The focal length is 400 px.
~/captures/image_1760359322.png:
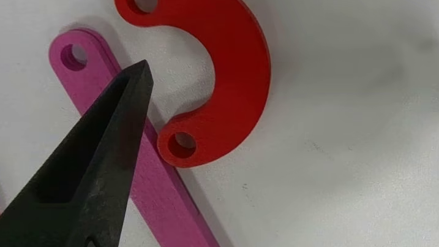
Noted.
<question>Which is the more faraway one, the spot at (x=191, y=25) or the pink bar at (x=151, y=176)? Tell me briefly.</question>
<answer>It would be the pink bar at (x=151, y=176).</answer>
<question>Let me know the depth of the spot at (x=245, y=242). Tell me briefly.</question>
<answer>16.1 centimetres or so.</answer>
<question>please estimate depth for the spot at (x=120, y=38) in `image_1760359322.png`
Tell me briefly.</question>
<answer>Its depth is about 13.7 centimetres.</answer>
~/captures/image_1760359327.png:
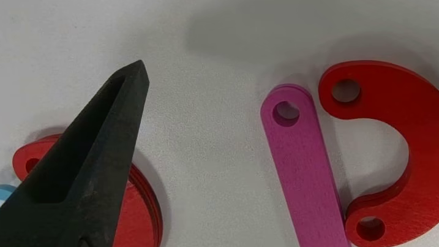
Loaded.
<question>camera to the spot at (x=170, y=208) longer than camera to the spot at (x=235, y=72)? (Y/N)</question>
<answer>Y</answer>
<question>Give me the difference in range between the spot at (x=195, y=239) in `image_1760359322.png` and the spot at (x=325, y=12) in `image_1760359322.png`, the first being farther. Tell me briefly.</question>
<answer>The spot at (x=195, y=239) in `image_1760359322.png` is farther by 3.3 centimetres.</answer>
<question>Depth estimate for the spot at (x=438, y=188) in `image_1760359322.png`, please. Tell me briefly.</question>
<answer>It's roughly 13.9 centimetres from the lens.</answer>
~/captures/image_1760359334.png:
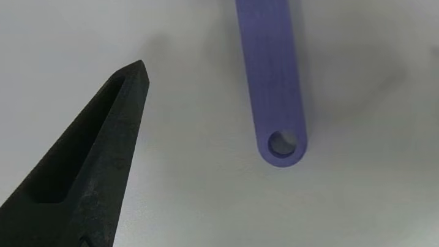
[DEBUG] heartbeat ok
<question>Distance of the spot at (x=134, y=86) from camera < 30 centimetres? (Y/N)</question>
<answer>Y</answer>
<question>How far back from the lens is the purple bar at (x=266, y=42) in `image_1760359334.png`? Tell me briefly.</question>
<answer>It's about 13.5 centimetres away.</answer>
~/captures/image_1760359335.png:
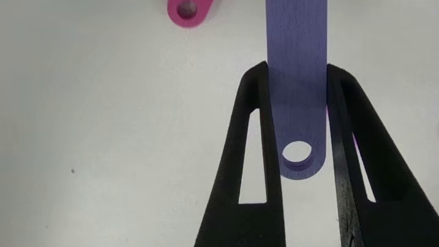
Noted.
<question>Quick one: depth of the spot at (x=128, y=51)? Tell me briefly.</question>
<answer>Its depth is about 19.1 centimetres.</answer>
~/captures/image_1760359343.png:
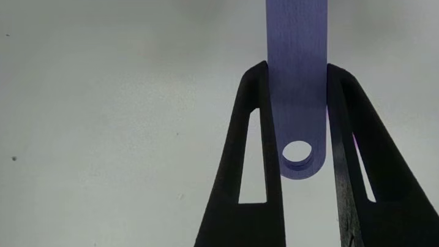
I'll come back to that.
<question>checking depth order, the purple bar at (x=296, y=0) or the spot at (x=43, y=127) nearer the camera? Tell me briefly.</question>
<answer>The purple bar at (x=296, y=0), I think.</answer>
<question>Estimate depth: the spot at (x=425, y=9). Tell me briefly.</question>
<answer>Its depth is about 14.7 centimetres.</answer>
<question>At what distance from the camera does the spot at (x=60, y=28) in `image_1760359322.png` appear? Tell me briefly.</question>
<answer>13.9 centimetres or so.</answer>
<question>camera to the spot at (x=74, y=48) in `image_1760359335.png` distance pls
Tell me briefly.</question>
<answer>It's roughly 18.8 centimetres from the lens.</answer>
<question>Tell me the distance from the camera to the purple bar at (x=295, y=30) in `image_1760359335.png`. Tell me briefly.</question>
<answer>It's about 11.6 centimetres away.</answer>
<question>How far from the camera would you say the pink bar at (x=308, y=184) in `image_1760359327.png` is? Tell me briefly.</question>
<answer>That's 14.0 centimetres.</answer>
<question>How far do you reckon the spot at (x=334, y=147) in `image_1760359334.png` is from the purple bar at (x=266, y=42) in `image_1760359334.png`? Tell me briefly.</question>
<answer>roughly 4.6 centimetres</answer>
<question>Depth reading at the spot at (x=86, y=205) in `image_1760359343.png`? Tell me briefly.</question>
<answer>Roughly 18.5 centimetres from the viewpoint.</answer>
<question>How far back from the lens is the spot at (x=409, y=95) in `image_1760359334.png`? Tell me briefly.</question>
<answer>13.3 centimetres or so.</answer>
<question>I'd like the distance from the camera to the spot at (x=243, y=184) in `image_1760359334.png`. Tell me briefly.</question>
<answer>Depth: 15.3 centimetres.</answer>
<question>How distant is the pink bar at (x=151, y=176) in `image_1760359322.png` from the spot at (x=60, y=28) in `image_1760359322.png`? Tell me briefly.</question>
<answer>Straight line: 6.0 centimetres.</answer>
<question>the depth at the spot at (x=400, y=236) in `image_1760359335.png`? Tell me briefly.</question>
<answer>6.9 centimetres.</answer>
